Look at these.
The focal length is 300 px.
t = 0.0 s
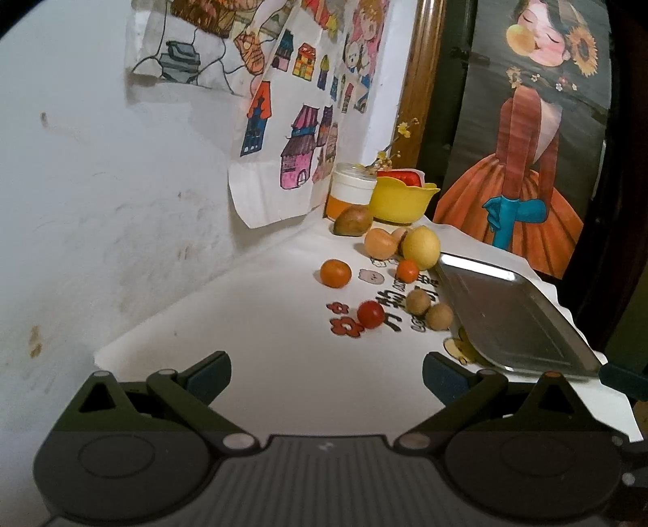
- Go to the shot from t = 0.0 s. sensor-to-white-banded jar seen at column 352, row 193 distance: 52.9 cm
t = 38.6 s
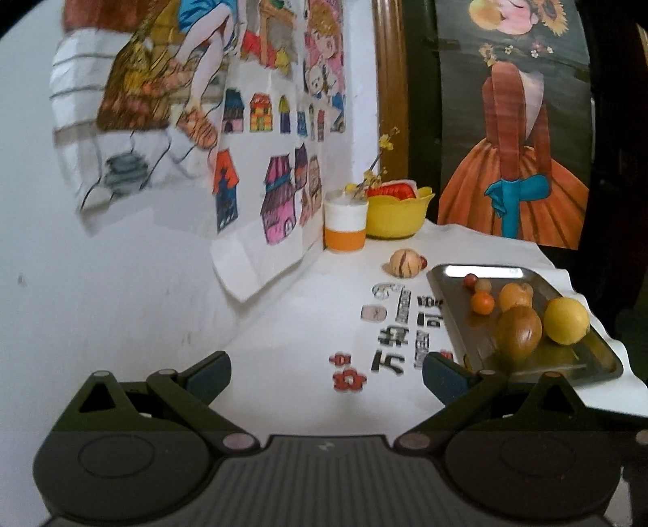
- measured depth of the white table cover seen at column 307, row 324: 34.8 cm
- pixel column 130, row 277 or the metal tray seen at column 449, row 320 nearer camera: Pixel column 130, row 277
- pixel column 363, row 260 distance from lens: 53.0 cm
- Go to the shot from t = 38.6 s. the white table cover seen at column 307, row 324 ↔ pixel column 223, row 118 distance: 24.4 cm
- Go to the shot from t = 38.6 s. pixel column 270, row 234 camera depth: 36.7 cm
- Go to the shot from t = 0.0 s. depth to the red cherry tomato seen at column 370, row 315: 25.8 cm
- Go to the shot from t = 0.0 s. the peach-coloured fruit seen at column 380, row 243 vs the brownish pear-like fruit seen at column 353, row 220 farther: The brownish pear-like fruit
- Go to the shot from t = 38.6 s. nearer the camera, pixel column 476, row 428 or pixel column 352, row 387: Pixel column 476, row 428
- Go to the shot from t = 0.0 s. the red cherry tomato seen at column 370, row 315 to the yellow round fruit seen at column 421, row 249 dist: 18.9 cm
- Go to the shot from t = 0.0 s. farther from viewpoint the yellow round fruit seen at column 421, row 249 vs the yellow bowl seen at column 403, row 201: The yellow bowl
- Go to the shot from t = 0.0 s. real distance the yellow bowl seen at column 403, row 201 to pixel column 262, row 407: 52.2 cm
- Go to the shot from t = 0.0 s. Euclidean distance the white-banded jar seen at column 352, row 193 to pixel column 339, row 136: 11.5 cm
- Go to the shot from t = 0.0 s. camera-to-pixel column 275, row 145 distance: 30.8 cm
